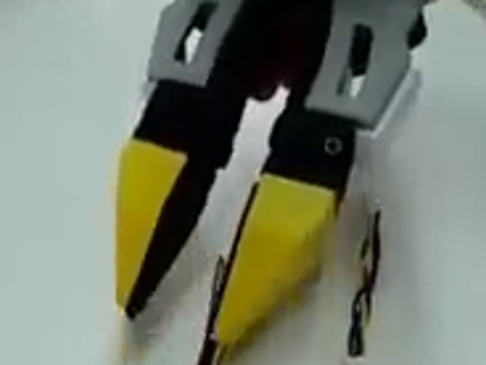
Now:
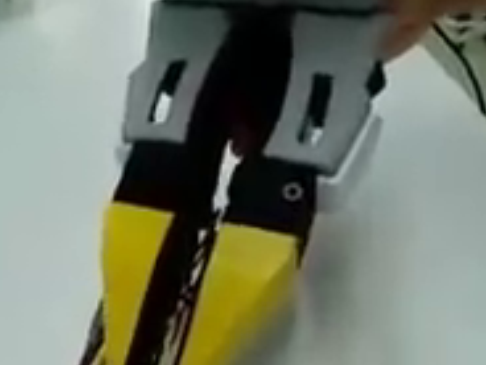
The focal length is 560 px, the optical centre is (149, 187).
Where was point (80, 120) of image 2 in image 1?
hidden
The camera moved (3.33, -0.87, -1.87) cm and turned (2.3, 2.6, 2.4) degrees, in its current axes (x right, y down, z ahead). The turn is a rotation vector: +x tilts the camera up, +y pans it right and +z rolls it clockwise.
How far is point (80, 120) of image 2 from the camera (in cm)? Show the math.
Match in image 1: hidden, so can't triangulate
Depth by eye ≈ 37.6 cm
